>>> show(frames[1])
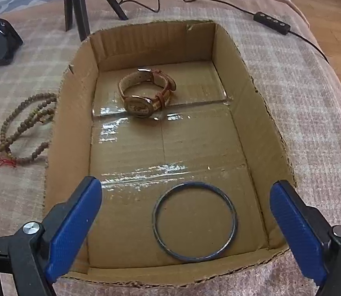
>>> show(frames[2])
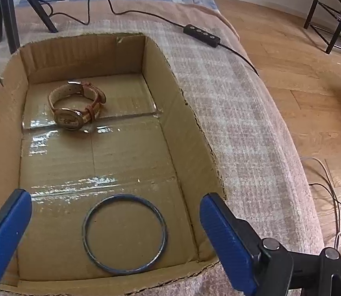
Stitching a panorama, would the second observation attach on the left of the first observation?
no
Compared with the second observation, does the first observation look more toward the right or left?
left
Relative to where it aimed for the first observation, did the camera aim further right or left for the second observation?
right
